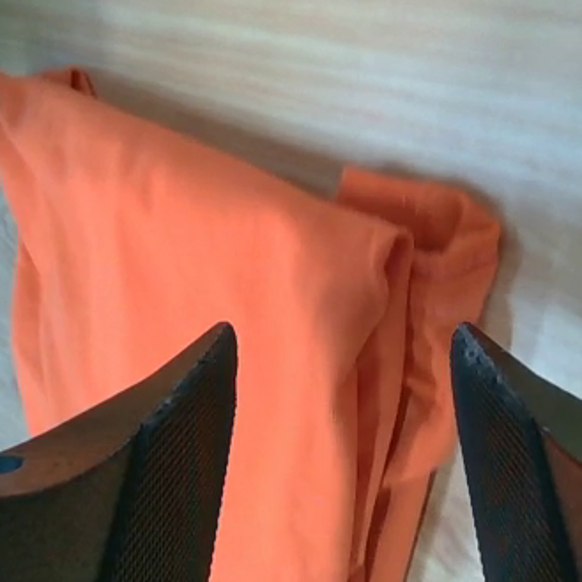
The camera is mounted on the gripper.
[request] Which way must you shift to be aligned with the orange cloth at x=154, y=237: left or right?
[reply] left
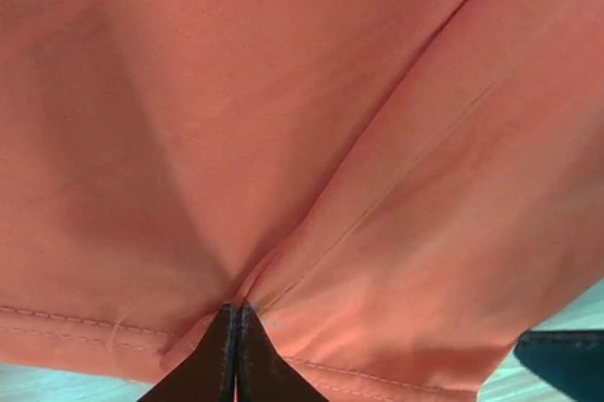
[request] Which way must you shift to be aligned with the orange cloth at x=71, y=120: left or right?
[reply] left
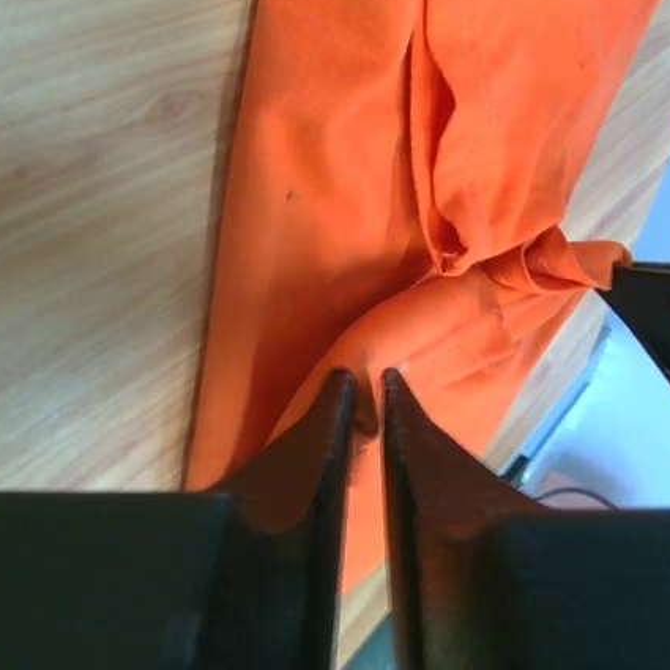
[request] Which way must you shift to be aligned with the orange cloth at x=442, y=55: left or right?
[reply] right
